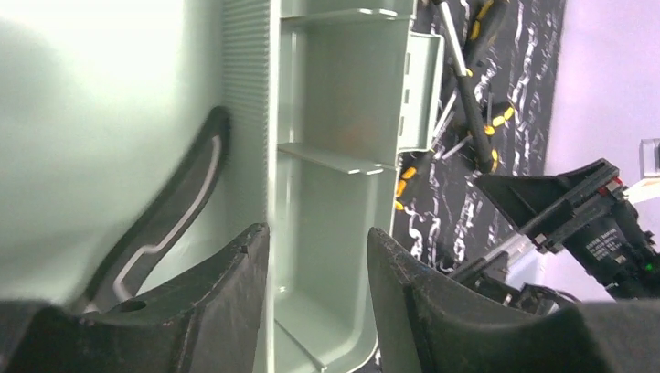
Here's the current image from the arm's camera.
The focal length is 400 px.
Out of pixel (41, 202) and the divided tray at (335, 192), the one further from the camera is the divided tray at (335, 192).
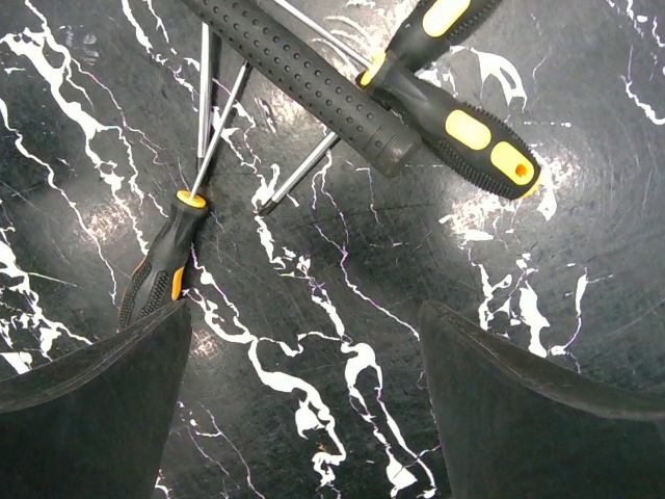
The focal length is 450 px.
Out of the thicker yellow-spotted handle at (461, 129) and the small screwdriver at (159, 261), the one further from the camera is the small screwdriver.
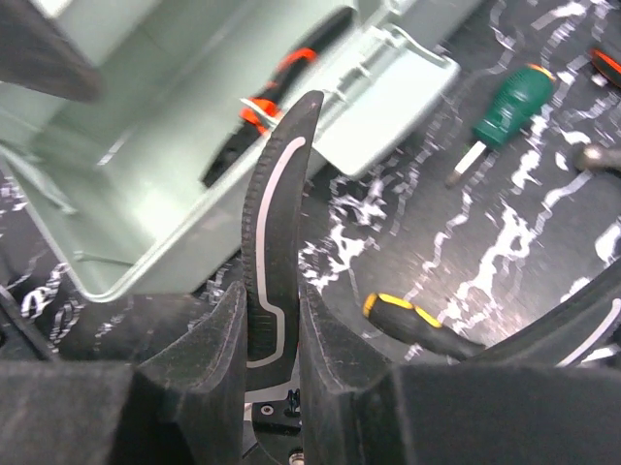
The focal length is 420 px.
Out of the black pliers at (232, 148) and the tabletop at (539, 223), the one further from the camera is the black pliers.
